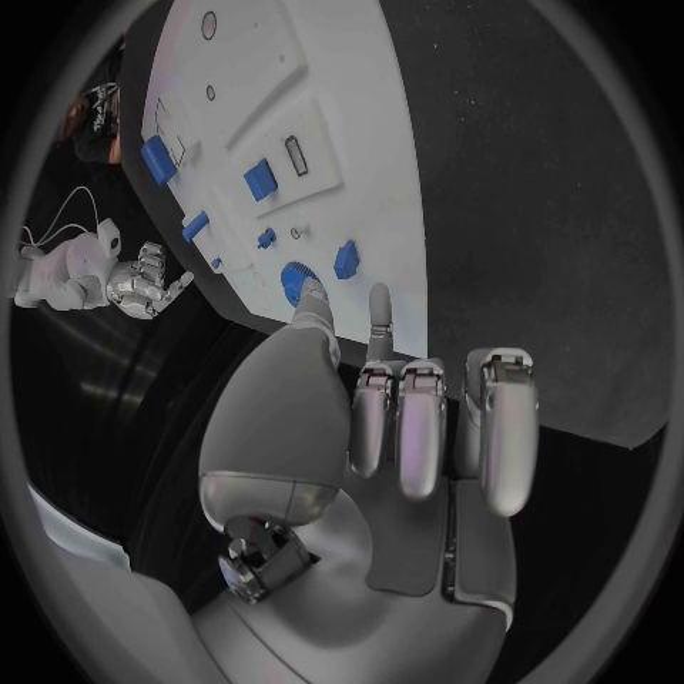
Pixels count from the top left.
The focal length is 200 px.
depth at the surface at (208, 285): 19.2 in
depth to the surface at (453, 268): 4.9 in
deeper object, the surface at (488, 190) vs the gear @ (295, 280): The gear @ (295, 280)
